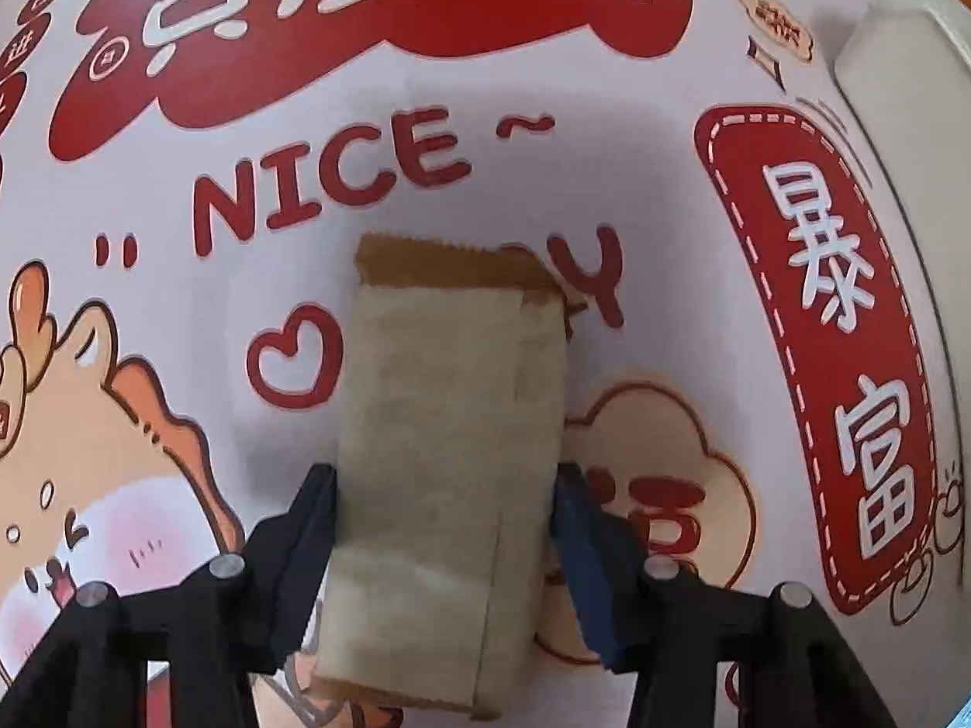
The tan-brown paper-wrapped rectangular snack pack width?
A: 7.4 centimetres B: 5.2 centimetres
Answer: B: 5.2 centimetres
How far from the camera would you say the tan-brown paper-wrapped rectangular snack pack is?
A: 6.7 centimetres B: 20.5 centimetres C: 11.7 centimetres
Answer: C: 11.7 centimetres
